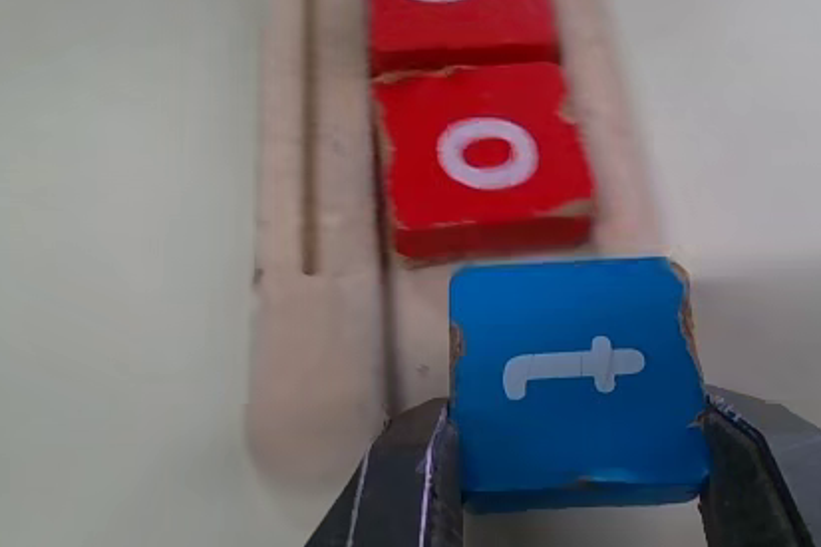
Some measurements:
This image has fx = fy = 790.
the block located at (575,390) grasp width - 2.9 centimeters
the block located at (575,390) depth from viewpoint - 9.2 centimeters
